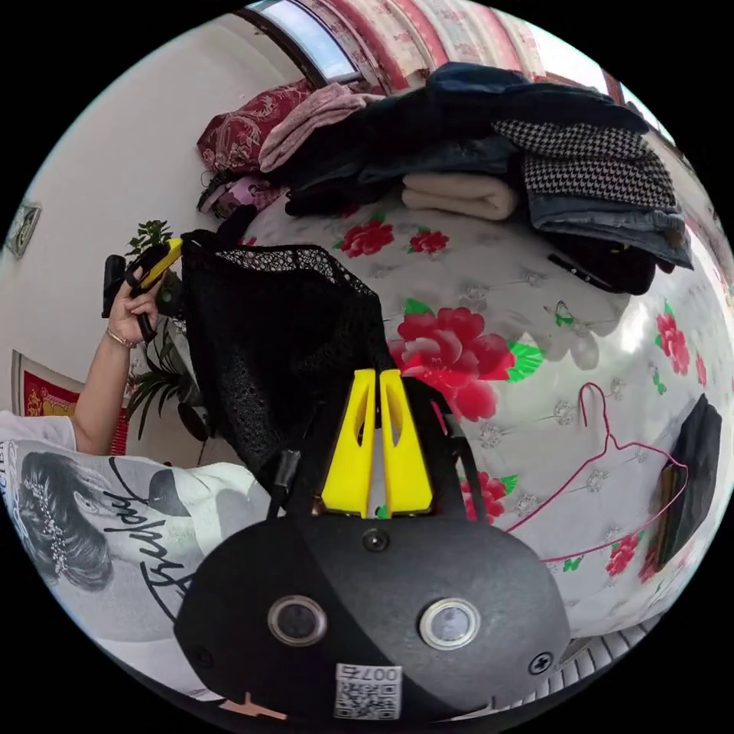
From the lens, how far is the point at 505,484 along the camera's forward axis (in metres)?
0.245

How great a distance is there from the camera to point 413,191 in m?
0.398

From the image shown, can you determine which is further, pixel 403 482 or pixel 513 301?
pixel 513 301

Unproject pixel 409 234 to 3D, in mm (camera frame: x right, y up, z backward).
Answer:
(95, 337, -436)

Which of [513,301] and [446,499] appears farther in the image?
[513,301]

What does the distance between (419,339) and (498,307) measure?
5.95 inches

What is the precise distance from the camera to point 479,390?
11.71 inches

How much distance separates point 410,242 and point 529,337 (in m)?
0.325

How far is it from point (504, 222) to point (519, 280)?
0.178 meters

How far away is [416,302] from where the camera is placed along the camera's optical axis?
37.9 centimetres

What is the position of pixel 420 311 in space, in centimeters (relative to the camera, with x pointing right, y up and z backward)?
(9.3, 11.9, -37.1)

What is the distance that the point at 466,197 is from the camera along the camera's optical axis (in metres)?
0.335

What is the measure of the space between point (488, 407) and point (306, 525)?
1.002ft

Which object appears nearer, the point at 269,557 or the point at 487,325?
the point at 269,557

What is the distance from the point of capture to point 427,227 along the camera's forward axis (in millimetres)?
423

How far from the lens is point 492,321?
31.7 cm

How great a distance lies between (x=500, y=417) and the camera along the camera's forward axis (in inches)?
10.82

